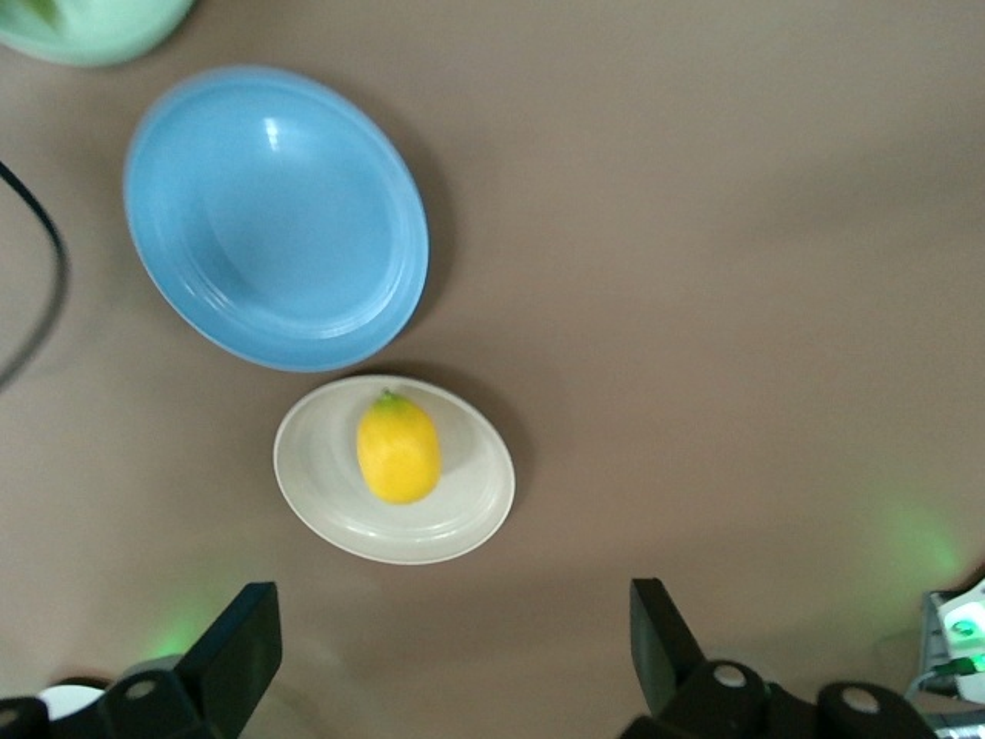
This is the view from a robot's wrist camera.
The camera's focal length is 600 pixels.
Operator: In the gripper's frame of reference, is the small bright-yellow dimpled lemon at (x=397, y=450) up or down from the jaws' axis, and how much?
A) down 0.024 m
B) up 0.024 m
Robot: A
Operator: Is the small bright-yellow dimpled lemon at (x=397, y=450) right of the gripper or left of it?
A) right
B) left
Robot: B
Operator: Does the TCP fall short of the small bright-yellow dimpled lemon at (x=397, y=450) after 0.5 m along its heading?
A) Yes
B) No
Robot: B
